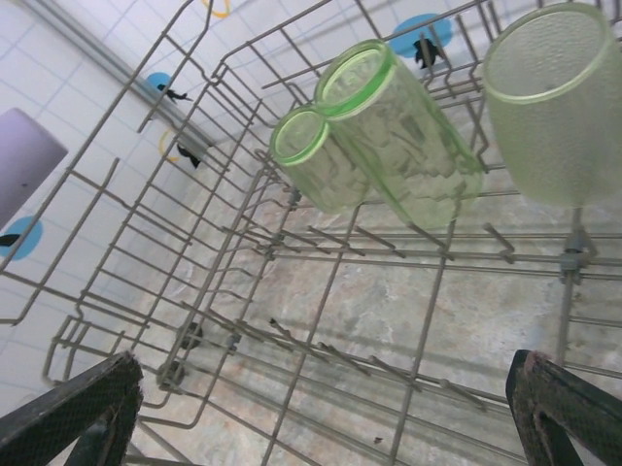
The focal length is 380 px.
Input: To approach the green tumblers from the side away from the lavender tumbler, do I come in from the right or left, in the camera view?
Output: right
Input: If something is placed just right of the green tumblers in the picture, is it on the side of the green tumblers that faces the lavender tumbler?
Output: no
